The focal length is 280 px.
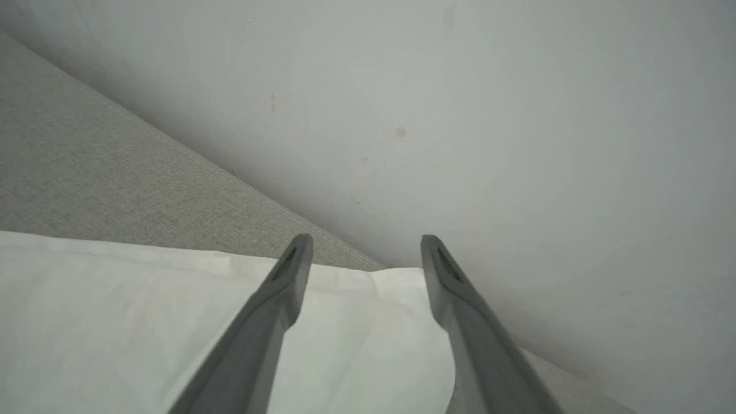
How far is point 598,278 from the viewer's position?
255mm

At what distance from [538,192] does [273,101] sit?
239mm

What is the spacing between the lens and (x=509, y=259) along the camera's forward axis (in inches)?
11.11

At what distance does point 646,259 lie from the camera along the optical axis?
0.222 meters

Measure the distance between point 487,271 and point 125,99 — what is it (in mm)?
479

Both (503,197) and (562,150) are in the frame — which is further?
(503,197)

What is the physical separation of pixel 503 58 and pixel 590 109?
2.45 inches

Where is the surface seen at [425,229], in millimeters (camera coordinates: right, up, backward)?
(63, -24, -298)

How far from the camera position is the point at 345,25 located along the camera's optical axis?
0.623ft

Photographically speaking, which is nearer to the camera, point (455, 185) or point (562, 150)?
point (562, 150)

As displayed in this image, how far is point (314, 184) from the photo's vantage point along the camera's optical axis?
1.039 feet

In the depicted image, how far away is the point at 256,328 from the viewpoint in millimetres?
71

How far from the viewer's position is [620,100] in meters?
0.160

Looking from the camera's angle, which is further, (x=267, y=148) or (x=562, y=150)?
(x=267, y=148)

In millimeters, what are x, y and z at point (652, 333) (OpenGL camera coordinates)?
(296, -130, -276)

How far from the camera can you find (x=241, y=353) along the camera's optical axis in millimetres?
64

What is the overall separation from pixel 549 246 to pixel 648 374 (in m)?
0.257

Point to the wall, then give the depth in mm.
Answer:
(460, 115), 203 mm
